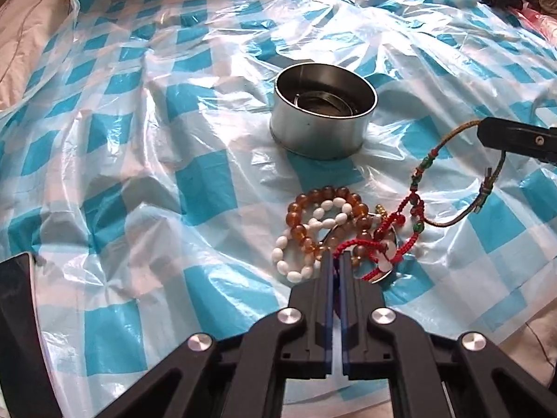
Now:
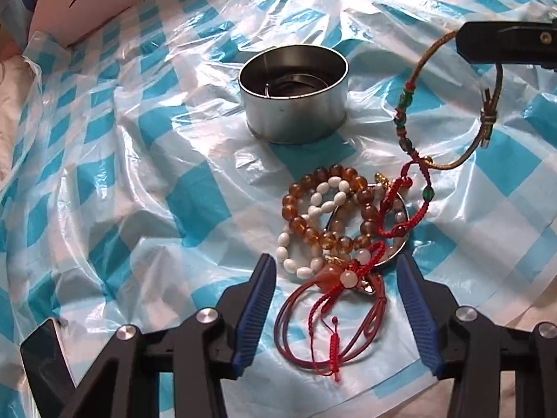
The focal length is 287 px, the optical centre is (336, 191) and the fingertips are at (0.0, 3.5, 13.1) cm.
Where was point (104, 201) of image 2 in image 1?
[113, 157]
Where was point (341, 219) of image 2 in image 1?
[338, 237]
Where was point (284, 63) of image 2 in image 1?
[318, 79]
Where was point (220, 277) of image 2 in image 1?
[217, 261]
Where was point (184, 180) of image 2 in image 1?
[199, 161]
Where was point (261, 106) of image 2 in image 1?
[289, 115]
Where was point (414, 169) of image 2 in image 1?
[409, 208]
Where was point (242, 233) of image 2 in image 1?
[244, 226]
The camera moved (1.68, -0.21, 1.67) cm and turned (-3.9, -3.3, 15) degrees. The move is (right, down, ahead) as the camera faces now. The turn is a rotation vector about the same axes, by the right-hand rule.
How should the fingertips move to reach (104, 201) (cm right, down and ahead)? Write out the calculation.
In image 1: (113, 157)
Lens distortion: too large to triangulate
Depth by eye ~ 20.8 cm
Right of the camera ~ -22.2 cm
Down from the camera ~ 1.0 cm
From the fingertips = (right, down, depth) - fingertips = (-22.2, 1.0, 20.8) - (0.0, 3.5, 13.1) = (-22.2, -2.5, 7.7) cm
Is that point where the fingertips would close? no
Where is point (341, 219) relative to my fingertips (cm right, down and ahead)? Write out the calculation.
In image 1: (338, 237)
Lens distortion: small
With the camera's turn undone = (338, 237) rotated by (3.9, 3.3, -15) degrees = (364, 213)
Shift in x = 364 - 341 = 23 px
Pixels from centre = 364 - 336 = 28 px
Depth = (focal length * move right - pixels from centre * move ahead) / shift = (287 * 1.68 - 28 * 1.67) / 23 = (482.16 - 46.76) / 23 = 435.4 / 23 = 18.9 cm
Right of the camera = (x - centre x) * depth / focal length = (341 - 336) * 18.9 / 287 = 0.3 cm
Down from the camera = (y - centre y) * depth / focal length = (219 - 191) * 18.9 / 287 = 1.8 cm
From the fingertips = (right, down, depth) - fingertips = (0.3, 1.8, 18.9) - (0.0, 3.5, 13.1) = (0.3, -1.7, 5.8) cm
Is that point where the fingertips would close? no
